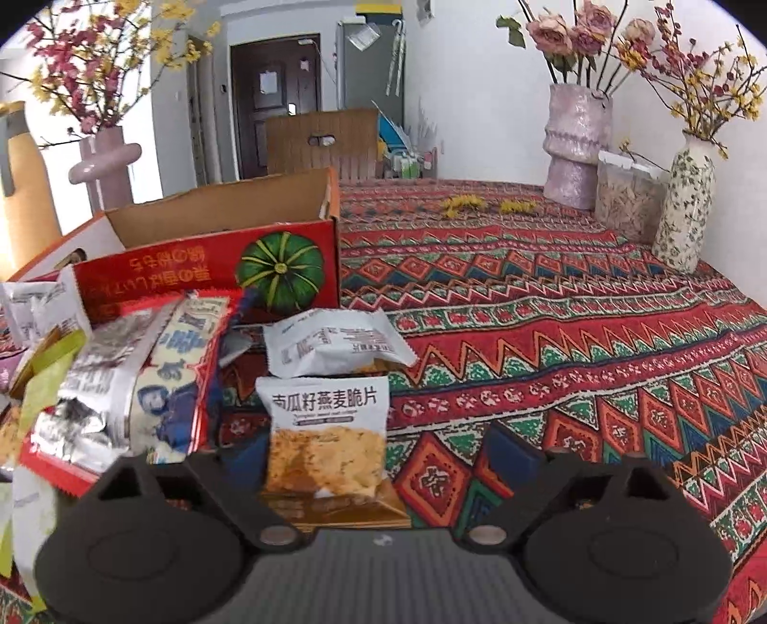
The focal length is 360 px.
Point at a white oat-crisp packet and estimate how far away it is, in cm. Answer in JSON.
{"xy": [320, 341], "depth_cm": 19.0}
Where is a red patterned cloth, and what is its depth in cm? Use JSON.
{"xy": [541, 323], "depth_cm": 23.6}
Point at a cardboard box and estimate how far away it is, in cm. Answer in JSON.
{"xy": [156, 234], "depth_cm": 38.4}
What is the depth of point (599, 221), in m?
0.474
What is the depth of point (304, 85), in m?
3.548
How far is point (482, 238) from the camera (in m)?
0.379
